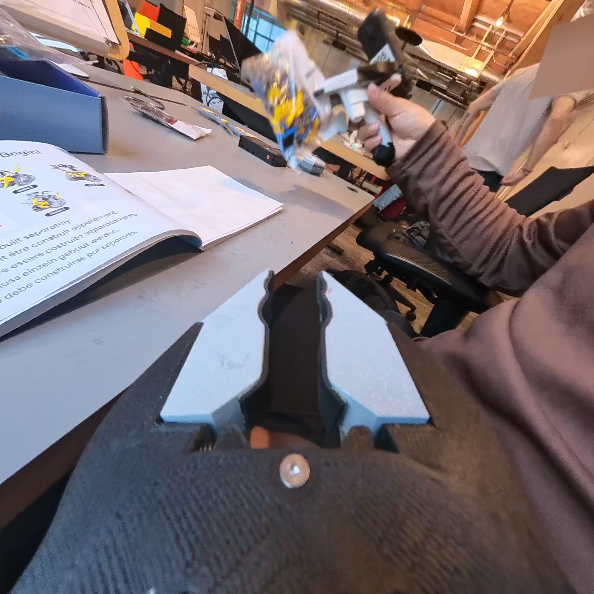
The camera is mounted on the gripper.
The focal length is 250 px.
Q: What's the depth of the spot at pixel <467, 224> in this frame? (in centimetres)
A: The depth is 41.7 centimetres.
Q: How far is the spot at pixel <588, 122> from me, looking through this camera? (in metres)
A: It's roughly 4.344 metres from the lens.
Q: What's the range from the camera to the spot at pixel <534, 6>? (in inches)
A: 160.0 inches from the camera.
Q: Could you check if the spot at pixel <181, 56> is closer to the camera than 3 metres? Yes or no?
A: Yes.
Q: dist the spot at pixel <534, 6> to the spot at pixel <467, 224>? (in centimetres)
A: Roughly 688.6 centimetres.
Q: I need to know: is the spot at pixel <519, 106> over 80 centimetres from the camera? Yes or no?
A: Yes.
